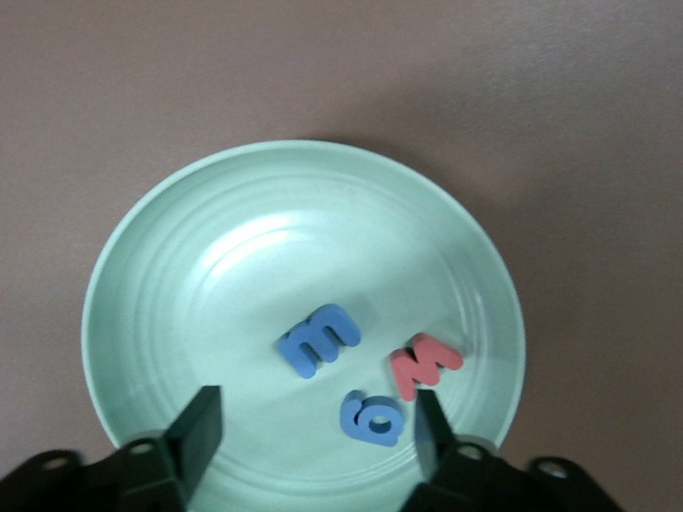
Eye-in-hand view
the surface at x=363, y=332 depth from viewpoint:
0.205 m.
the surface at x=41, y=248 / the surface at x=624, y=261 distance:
0.289 m.
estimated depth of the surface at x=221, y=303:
0.205 m.
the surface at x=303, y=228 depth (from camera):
0.196 m.
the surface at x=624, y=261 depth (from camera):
0.200 m.
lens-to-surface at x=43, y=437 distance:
0.228 m.
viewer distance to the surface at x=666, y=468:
0.224 m.
